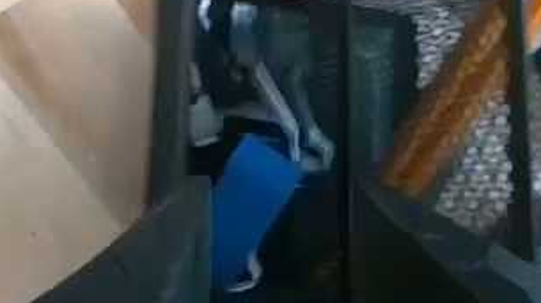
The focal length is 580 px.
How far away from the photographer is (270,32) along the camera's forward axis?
0.598 feet

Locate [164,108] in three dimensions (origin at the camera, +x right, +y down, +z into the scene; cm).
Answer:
(-3.2, -1.3, 17.1)

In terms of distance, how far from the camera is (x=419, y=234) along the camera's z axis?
0.080 meters

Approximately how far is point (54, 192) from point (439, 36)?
0.115 m

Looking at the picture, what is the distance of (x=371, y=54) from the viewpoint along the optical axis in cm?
17.0

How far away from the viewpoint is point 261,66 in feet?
0.594

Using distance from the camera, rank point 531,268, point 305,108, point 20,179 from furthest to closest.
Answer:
point 305,108 → point 20,179 → point 531,268

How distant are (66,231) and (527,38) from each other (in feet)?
0.430

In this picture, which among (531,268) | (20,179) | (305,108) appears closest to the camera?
(531,268)

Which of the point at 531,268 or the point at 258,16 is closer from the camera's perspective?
the point at 531,268

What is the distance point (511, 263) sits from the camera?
74 millimetres

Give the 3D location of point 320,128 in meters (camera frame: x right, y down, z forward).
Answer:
(0.015, -0.008, 0.183)

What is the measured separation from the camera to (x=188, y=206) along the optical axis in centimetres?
9.0

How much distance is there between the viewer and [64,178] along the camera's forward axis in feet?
0.552

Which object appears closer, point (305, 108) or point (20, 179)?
point (20, 179)

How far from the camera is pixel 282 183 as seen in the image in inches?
6.43

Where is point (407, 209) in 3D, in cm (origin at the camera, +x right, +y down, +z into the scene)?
(2.1, 0.9, 9.0)

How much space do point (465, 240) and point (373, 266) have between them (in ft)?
0.060

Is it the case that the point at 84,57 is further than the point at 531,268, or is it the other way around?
the point at 84,57

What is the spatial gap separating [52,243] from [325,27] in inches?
4.17

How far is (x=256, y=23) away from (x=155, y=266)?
0.124 meters

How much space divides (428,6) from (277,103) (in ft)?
0.184

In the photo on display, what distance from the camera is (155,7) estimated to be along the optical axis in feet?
0.601
